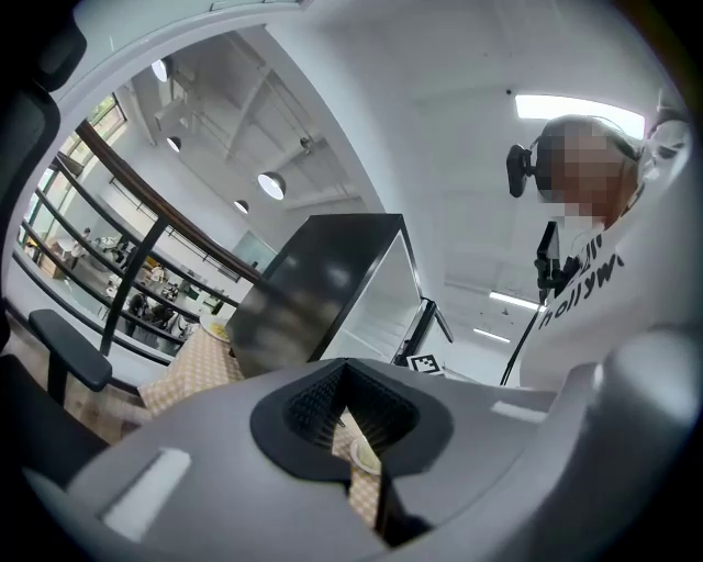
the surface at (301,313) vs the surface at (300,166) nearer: The surface at (301,313)
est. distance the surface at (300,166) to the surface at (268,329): 415cm
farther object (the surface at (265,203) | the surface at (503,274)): The surface at (265,203)
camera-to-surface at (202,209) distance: 374cm
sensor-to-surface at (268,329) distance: 32cm
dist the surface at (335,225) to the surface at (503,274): 434cm
